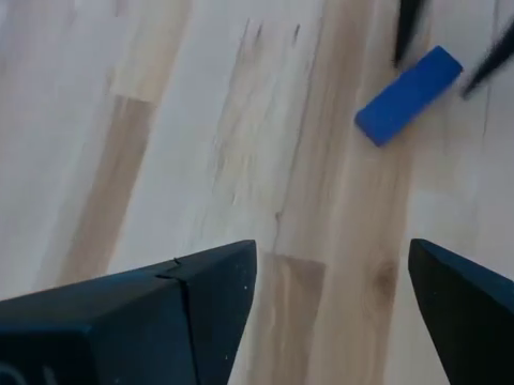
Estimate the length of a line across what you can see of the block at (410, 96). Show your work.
Real size ≈ 2.6 cm
Edge pixels: (396, 80), (422, 109)
Apparent size = √((422 − 396)² + (109 − 80)²) = 39 px
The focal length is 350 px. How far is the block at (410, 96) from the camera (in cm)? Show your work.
Distance = focal length × real size / apparent size = 350 × 2.6 / 39 = 23.3 cm
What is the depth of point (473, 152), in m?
0.230
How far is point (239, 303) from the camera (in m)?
0.087
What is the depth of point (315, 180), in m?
0.226
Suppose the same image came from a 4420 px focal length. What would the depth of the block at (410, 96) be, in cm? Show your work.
Distance = focal length × real size / apparent size = 4420 × 2.6 / 39 = 294.7 cm
